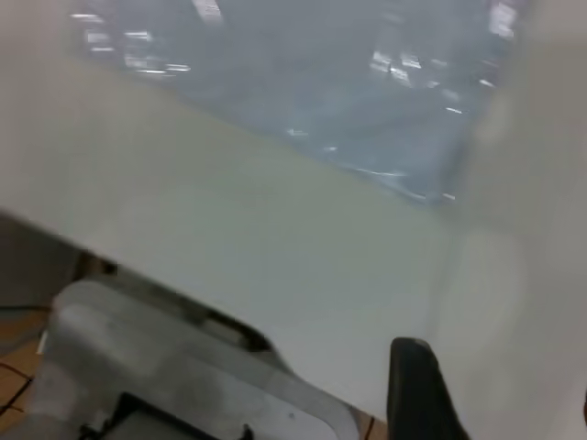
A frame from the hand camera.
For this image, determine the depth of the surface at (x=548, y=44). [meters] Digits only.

0.377

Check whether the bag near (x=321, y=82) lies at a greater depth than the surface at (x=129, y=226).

No.

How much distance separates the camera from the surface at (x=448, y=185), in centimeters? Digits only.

41.8

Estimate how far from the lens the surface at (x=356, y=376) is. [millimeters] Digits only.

475

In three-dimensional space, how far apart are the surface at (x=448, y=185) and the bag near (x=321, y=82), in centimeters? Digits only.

12.2

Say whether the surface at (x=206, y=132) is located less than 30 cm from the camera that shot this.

No.

